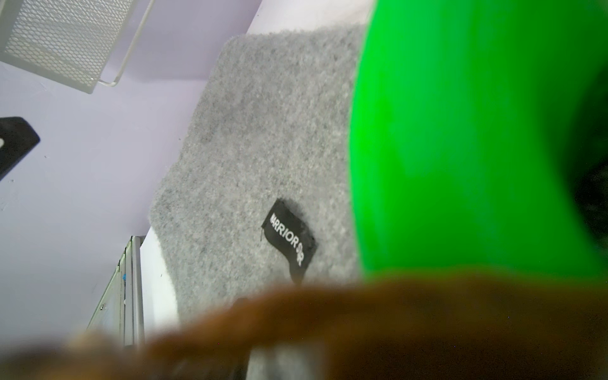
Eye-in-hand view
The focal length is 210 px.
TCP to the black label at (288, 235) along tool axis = 3.1 cm
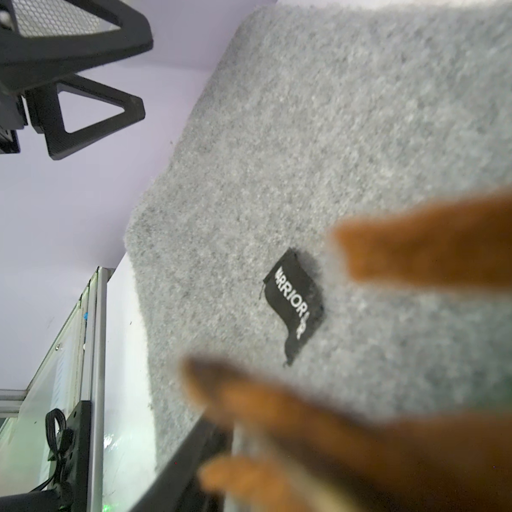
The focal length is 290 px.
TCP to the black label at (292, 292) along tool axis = 3.1 cm
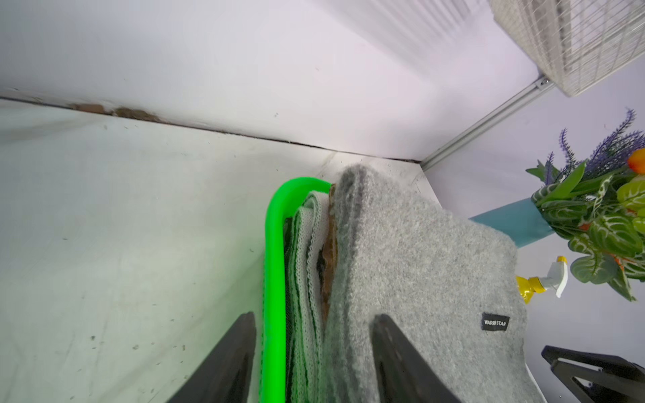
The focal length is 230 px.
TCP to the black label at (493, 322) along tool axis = 12.0 cm
